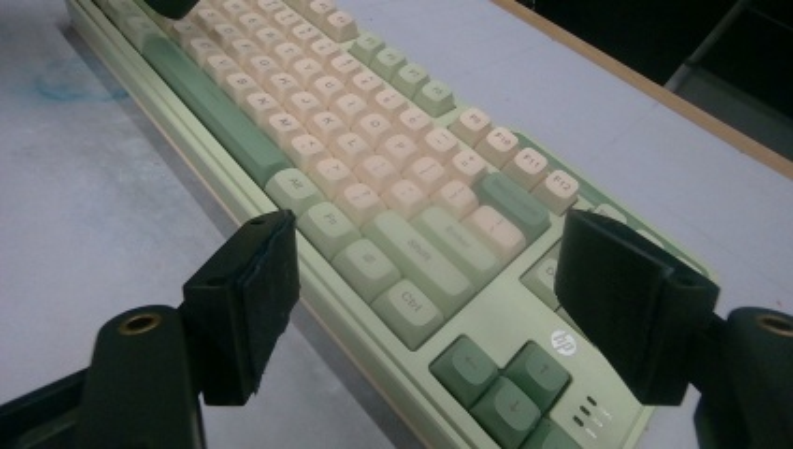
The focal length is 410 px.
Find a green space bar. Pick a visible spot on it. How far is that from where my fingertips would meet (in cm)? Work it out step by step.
Where the fingertips would meet: pixel (427, 248), depth ~ 11.2 cm
Green space bar: pixel (251, 148), depth ~ 18.1 cm
Ahead = object depth - fingertip depth = 18.1 - 11.2 = 6.9 cm
Right of the fingertips ~ -7.3 cm
Down from the fingertips ~ -4.0 cm
Distance = sqrt(ahead**2 + right**2 + down**2) = sqrt(6.9**2 + (-7.3)**2 + (-4.0)**2) = 10.8 cm
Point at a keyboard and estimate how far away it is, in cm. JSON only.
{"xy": [313, 122], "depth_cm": 19.9}
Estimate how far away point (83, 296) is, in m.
0.151
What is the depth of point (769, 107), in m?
1.260
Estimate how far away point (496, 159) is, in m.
0.209
